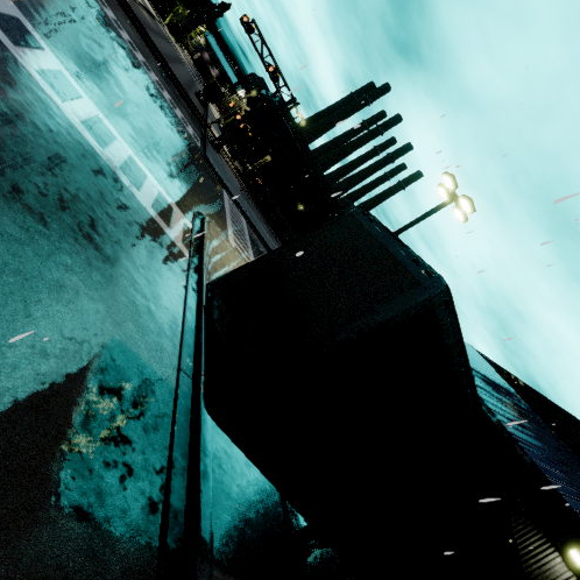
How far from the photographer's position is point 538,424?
15184 millimetres

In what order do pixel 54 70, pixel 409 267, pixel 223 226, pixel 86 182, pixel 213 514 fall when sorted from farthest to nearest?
pixel 223 226 > pixel 54 70 > pixel 86 182 > pixel 213 514 > pixel 409 267

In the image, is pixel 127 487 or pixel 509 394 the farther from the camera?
pixel 509 394

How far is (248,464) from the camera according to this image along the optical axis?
7801 millimetres

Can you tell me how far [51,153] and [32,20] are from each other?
6.38 meters

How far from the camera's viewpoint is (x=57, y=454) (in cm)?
453

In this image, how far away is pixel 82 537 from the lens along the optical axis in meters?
4.31

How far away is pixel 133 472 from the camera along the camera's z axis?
5.39 meters

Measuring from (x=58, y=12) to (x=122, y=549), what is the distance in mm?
17320

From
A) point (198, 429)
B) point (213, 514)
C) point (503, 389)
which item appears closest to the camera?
point (213, 514)

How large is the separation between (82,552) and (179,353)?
419 centimetres

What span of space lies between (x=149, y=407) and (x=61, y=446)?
183 cm

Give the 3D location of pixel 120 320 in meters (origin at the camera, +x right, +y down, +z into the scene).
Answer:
(-2.96, 0.50, 6.95)

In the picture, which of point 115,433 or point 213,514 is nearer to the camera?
point 115,433

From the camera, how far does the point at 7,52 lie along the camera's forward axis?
842 centimetres

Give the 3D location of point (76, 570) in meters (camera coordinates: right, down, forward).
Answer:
(-2.06, 2.71, 4.09)

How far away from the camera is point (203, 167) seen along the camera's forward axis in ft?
79.7

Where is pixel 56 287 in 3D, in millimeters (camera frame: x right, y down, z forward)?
(-3466, -85, 5916)

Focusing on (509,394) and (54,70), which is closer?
(54,70)

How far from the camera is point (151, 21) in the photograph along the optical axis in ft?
181

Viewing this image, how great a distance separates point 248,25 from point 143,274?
30020mm

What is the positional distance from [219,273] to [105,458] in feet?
28.3

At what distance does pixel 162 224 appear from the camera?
37.9ft
